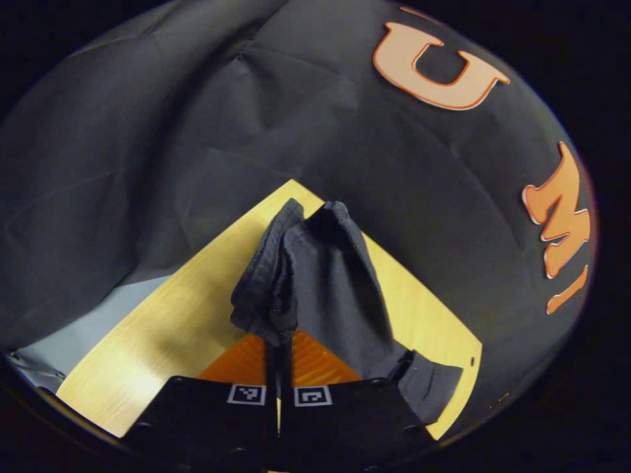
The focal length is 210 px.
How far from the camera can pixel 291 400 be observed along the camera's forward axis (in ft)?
0.183

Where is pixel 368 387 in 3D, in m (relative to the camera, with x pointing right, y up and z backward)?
(0.025, -0.067, -0.061)

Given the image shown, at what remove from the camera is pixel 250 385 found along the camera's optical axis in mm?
61

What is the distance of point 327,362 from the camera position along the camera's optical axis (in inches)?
3.57

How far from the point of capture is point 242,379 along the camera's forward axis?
6.6cm

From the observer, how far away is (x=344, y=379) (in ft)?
0.244

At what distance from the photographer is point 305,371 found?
0.268 ft

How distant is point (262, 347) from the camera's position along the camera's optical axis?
10.2 cm

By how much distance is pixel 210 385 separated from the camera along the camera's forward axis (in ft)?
0.178

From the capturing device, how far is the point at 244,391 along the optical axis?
5.6cm
